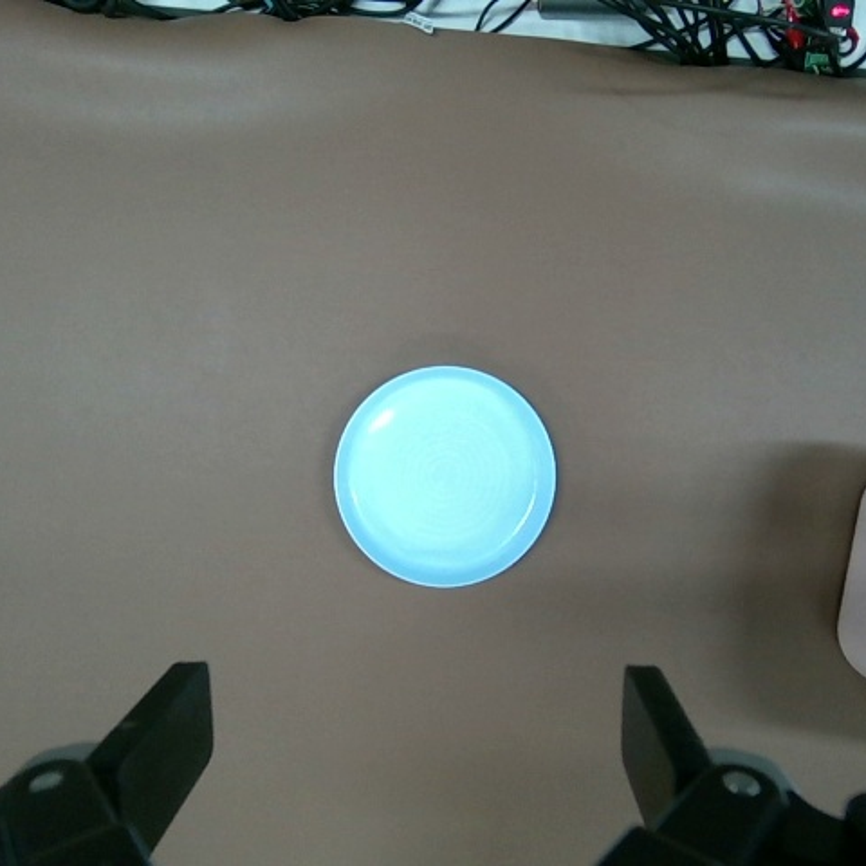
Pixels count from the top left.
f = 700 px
10 in forward along the gripper axis — would that still leave it short of the light blue plate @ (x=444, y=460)? Return a boolean.
=> true
